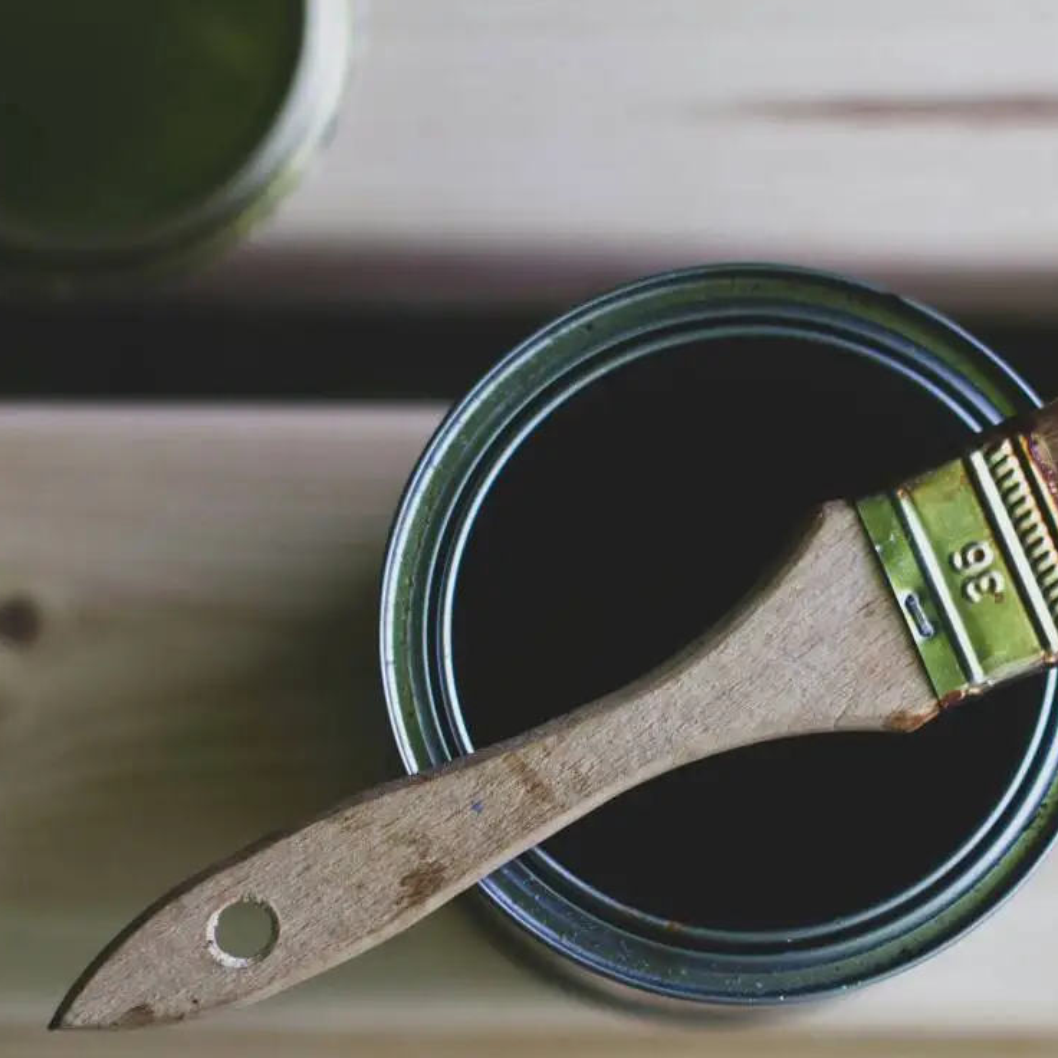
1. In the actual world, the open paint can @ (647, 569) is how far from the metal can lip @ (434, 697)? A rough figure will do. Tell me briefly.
About 44 mm.
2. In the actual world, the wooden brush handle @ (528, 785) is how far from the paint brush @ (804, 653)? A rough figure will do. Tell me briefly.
About 46 mm.
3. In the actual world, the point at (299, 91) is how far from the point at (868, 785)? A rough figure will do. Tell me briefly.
About 180 mm.
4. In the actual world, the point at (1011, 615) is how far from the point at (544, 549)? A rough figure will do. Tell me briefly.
About 82 mm.
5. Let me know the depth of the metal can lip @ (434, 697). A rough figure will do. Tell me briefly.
Depth: 505 mm.
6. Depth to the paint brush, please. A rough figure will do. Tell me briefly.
Roughly 485 mm from the viewpoint.
